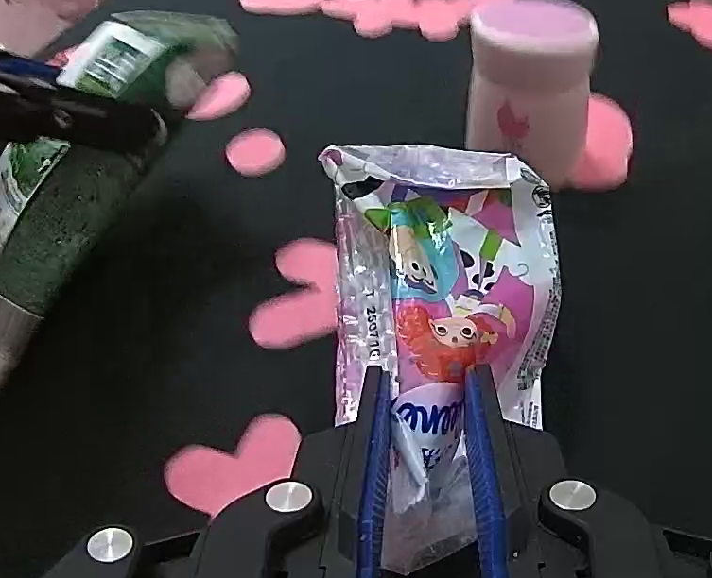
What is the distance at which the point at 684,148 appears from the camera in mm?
236

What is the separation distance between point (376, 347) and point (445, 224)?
0.036 m

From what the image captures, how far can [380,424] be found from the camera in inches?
4.05

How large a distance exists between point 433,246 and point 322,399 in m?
0.065

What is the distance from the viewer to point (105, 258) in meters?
0.234

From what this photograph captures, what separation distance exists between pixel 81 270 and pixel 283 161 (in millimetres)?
103

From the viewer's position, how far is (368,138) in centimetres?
26.4

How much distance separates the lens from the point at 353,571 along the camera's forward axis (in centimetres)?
7.1

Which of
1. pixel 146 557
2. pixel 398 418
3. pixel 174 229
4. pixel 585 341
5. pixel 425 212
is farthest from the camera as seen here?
pixel 174 229

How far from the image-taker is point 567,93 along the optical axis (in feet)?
0.649

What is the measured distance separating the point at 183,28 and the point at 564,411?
0.623ft

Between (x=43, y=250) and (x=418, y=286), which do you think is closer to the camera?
(x=418, y=286)

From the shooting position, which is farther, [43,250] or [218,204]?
[218,204]

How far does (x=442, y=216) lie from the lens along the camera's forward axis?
14.6cm

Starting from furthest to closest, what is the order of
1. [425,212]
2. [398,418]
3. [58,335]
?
[58,335] > [425,212] > [398,418]

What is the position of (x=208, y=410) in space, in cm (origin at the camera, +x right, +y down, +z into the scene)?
(-4.7, 3.9, 18.1)

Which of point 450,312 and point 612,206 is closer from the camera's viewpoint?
point 450,312

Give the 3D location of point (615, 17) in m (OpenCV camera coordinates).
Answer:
(0.169, -0.180, 0.330)

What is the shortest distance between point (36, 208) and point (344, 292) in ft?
0.400

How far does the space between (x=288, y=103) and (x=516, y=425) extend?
0.778 ft

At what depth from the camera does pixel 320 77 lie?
308mm

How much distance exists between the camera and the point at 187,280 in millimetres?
219

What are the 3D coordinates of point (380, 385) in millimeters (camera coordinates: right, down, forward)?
(5, 19, 114)
